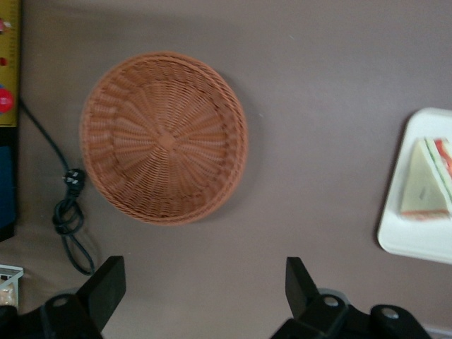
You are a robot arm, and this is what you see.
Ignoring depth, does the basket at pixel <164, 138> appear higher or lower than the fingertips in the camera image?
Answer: higher
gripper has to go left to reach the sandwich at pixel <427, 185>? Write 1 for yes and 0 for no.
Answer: 0
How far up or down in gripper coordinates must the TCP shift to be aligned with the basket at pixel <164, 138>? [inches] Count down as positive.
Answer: -2.3
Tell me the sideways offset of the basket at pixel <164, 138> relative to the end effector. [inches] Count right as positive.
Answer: -4.0
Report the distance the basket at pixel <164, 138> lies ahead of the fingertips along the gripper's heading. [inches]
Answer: 14.0
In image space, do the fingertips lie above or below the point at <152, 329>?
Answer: above
